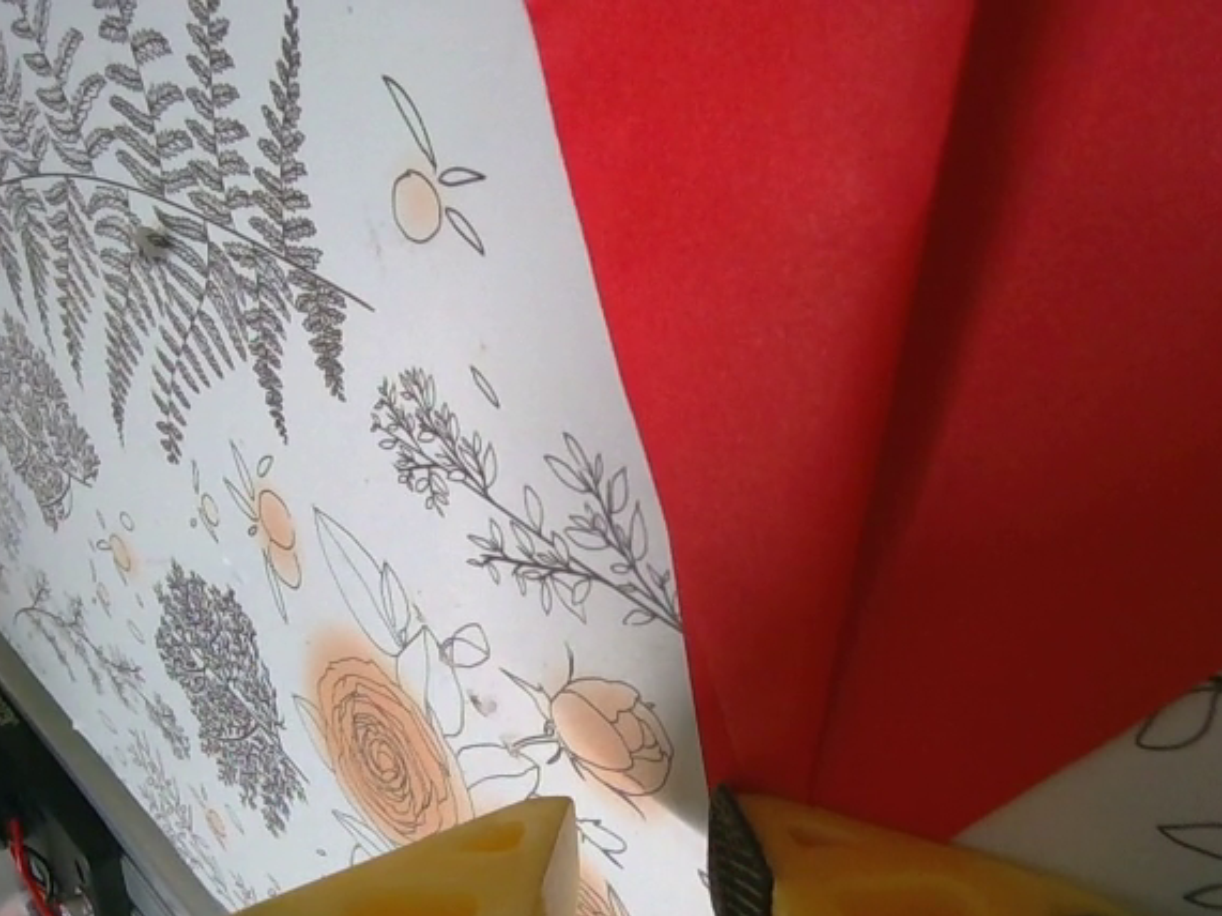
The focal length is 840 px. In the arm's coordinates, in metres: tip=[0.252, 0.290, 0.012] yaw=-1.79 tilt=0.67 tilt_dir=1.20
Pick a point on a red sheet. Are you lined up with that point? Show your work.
Red sheet: pixel (994, 469)
Going straight down, the gripper lands at: (685, 808)
Offset right in the image ≈ 0.031 m
Offset up in the image ≈ 0.047 m
Image right, in the arm's axes = (cos(yaw), sin(yaw)) = (cos(-1.79), sin(-1.79)) = (-0.217, -0.976)
Image up, in the arm's axes = (-sin(yaw), cos(yaw)) = (0.976, -0.217)
Move = offset right × image right + offset up × image up = 0.031 × (-0.217, -0.976) + 0.047 × (0.976, -0.217) = (0.039, -0.040) m
Goal = tip + move = (0.252, 0.290) + (0.039, -0.040) = (0.291, 0.250) m
Distance to move = √(0.039² + (-0.040)²) = 0.056 m
Lined up (within 0.02 m)? 0.056 ≥ 0.02, so no
